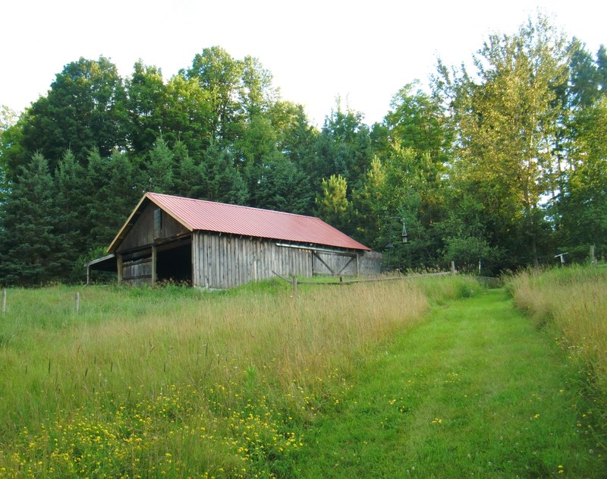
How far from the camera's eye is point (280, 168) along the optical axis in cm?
4203

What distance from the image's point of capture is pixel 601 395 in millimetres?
5379

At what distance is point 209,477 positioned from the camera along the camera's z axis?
195 inches

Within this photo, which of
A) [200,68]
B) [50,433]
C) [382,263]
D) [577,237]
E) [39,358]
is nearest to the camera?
[50,433]

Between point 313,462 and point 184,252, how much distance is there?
23730 mm

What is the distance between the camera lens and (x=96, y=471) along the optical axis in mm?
4898

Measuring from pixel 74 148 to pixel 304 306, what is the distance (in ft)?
131

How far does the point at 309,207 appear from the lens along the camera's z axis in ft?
139

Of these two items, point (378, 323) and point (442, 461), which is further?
point (378, 323)

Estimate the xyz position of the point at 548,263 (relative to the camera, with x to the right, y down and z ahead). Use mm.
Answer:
(12230, 1172, 25484)

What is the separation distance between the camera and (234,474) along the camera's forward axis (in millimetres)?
5074

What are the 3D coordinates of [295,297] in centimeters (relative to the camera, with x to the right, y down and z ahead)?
(-18, 131, 1166)

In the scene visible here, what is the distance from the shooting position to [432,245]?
94.8 feet

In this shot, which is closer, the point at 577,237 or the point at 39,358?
the point at 39,358

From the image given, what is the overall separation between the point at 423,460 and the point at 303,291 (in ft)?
30.2

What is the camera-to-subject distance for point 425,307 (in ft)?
44.1

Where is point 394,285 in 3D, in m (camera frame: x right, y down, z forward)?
(2.70, 1.34, 15.09)

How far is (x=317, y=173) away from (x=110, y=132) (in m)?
19.0

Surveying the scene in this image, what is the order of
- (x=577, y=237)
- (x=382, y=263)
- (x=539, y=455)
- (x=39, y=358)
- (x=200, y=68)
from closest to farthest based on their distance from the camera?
(x=539, y=455) → (x=39, y=358) → (x=577, y=237) → (x=382, y=263) → (x=200, y=68)

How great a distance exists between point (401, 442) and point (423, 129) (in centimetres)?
4245

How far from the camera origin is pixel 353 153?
4406 cm

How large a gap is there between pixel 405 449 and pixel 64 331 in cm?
921

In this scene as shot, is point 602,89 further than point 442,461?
Yes
